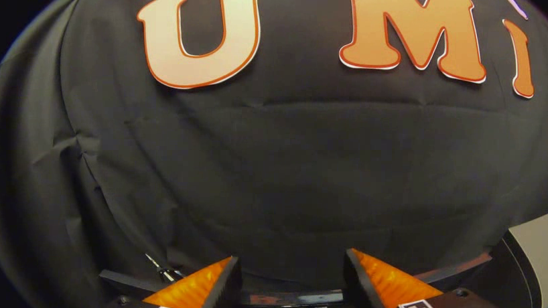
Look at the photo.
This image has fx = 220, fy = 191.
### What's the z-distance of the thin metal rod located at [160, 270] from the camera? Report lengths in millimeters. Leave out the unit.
660

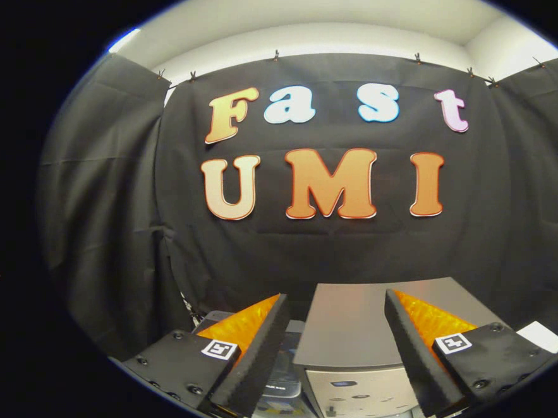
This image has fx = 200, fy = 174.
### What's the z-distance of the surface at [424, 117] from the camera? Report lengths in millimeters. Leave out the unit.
609

